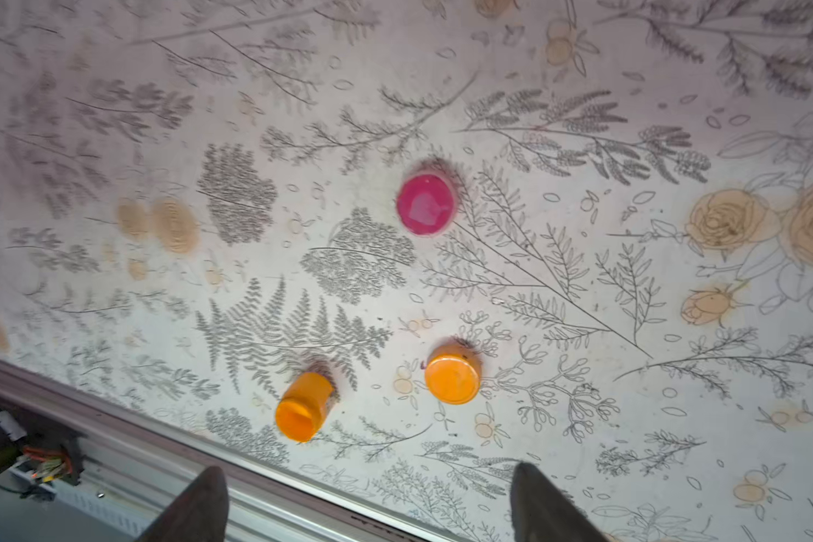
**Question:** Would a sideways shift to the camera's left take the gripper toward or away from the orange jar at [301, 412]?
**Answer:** Toward

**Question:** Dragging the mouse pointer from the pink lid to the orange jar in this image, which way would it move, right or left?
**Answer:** Left

